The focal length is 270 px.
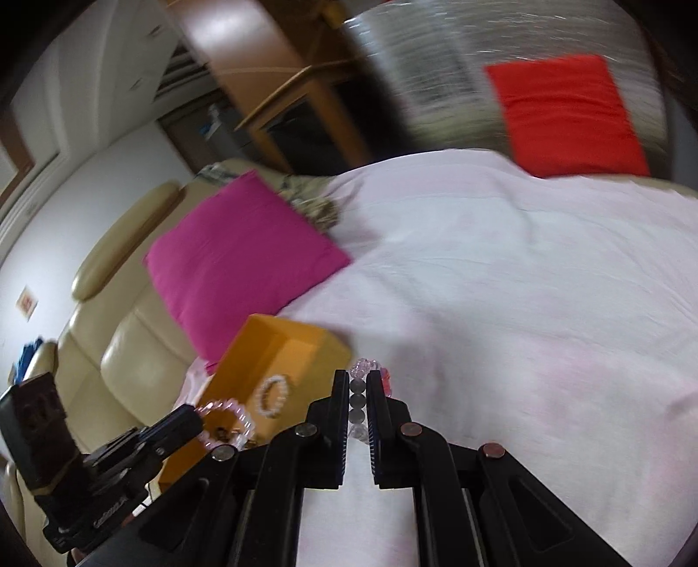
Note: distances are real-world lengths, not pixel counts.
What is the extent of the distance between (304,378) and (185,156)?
4.73 m

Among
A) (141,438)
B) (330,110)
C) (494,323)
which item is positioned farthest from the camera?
(330,110)

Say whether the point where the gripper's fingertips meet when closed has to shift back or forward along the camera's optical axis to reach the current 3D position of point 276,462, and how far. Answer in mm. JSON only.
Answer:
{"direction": "back", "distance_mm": 64}

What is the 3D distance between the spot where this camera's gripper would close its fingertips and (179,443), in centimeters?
13.3

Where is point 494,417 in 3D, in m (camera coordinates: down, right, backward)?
(0.101, 0.129, -0.207)

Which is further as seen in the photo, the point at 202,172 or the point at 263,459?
the point at 202,172

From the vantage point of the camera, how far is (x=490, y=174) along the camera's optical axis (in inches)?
16.33

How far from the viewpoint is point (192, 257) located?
1.580 feet

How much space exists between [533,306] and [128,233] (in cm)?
96.4

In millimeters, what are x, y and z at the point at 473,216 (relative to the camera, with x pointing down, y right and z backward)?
(-155, 206, -410)

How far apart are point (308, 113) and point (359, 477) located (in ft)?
3.14

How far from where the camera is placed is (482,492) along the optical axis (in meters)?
0.06

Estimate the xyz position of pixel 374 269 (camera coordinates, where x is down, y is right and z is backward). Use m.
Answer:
(-0.065, 0.037, -0.462)

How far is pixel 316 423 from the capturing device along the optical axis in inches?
3.60

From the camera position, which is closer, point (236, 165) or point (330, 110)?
point (330, 110)

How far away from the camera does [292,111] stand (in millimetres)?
725

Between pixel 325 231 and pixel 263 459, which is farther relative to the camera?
pixel 325 231

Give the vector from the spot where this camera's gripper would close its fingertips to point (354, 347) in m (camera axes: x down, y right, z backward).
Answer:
(0.017, 0.001, -0.223)

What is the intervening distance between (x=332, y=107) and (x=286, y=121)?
213mm

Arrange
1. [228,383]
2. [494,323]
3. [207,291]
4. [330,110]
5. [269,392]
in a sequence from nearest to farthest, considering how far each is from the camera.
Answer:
1. [494,323]
2. [269,392]
3. [228,383]
4. [207,291]
5. [330,110]

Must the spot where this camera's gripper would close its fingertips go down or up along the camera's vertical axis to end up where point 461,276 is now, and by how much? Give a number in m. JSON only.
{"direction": "up", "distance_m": 0.079}

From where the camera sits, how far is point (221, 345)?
49.2 centimetres

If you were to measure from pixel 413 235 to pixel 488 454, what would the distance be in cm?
47.9

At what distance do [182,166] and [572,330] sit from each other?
481.5 centimetres

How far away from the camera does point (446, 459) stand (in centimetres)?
6.5

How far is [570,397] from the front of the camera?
0.17 metres

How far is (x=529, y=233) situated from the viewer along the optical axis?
326 millimetres
